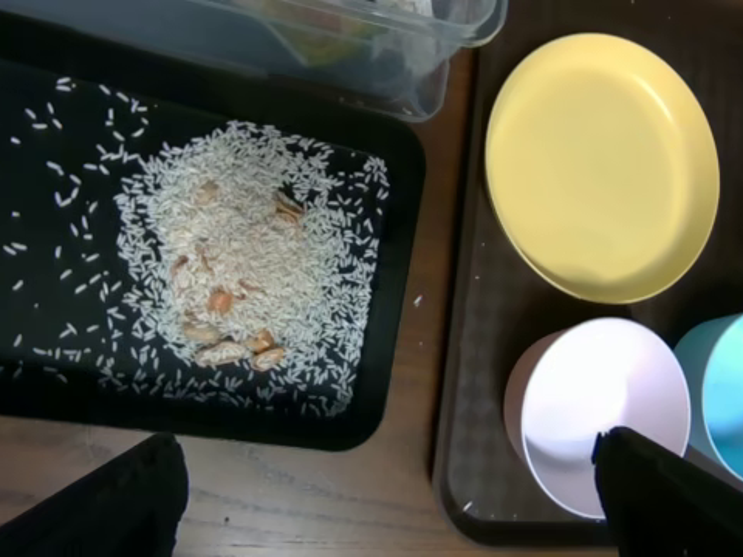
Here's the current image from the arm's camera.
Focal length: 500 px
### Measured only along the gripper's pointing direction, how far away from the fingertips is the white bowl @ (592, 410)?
around 20.0 cm

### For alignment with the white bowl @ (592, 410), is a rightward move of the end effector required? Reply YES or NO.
YES

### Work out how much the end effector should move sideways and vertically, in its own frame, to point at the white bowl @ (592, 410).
right by 14.2 cm / down by 16.1 cm

